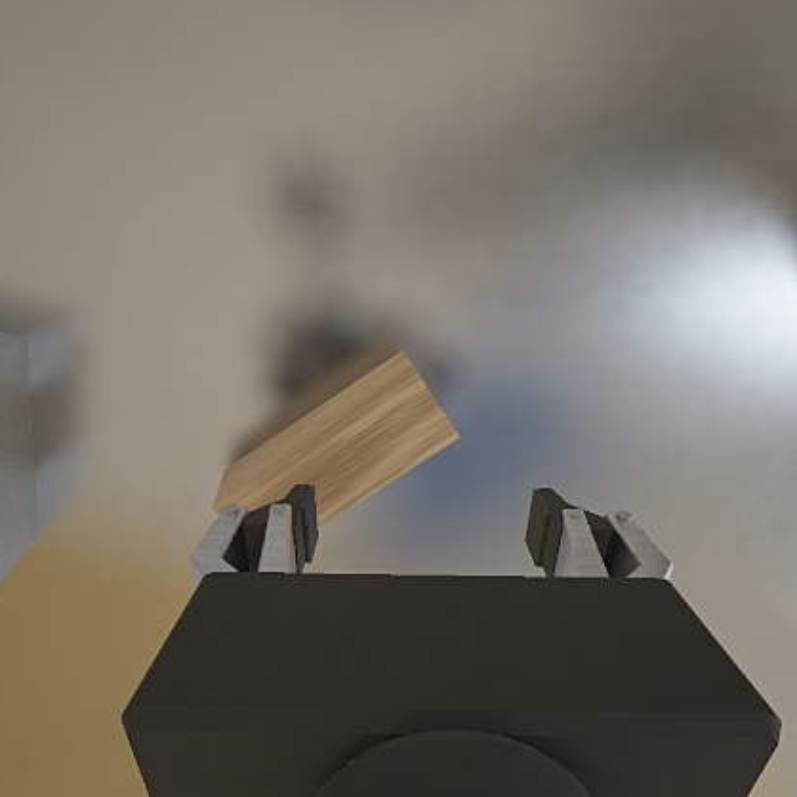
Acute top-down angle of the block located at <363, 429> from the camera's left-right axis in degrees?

Approximately 32 deg

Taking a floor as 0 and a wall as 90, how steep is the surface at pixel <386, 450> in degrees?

Approximately 0 deg

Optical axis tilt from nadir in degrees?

Approximately 26 deg

